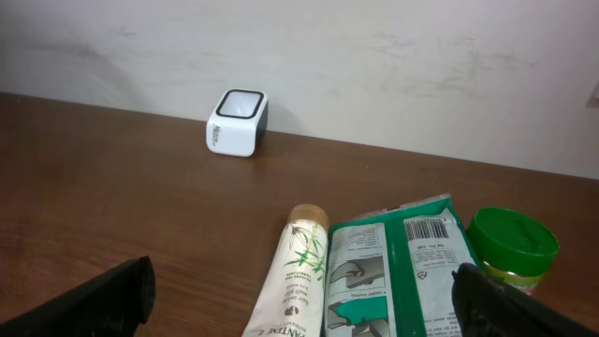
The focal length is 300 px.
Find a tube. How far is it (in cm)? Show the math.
Position in the image: (295, 275)
Endpoints: (270, 267), (324, 288)
Size in pixels = √((324 - 270)² + (288 - 267)²) = 58 px
Physical size ≈ 5.5 cm
Distance from the camera = focal length × physical size / size in pixels = 300 × 5.5 / 58 = 28.4 cm
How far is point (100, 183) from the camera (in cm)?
45.0
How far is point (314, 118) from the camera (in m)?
0.634
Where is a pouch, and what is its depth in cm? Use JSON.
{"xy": [398, 271], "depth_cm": 26.6}
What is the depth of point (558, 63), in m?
0.486
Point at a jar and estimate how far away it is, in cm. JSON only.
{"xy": [511, 245], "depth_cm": 25.2}
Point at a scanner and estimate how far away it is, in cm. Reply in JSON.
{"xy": [238, 122], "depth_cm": 52.7}
